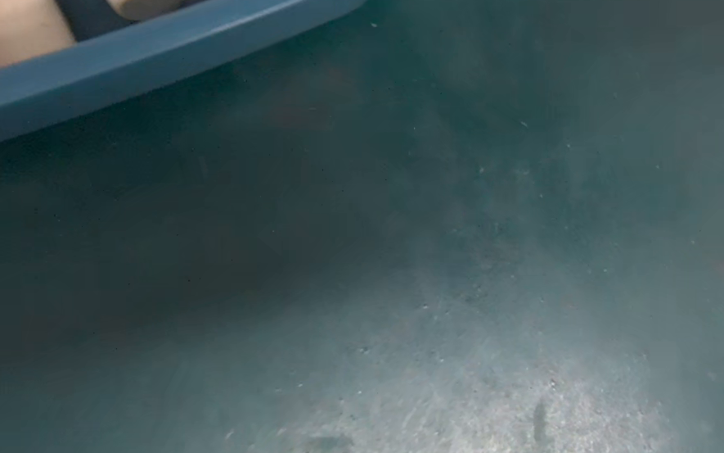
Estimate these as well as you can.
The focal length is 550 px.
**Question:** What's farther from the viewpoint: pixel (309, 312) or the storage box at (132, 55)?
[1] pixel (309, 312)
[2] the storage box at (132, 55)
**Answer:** 1

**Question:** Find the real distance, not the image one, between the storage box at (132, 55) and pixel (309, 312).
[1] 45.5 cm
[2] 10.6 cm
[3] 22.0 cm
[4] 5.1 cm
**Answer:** 2

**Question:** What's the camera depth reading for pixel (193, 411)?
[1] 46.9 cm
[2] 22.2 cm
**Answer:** 2

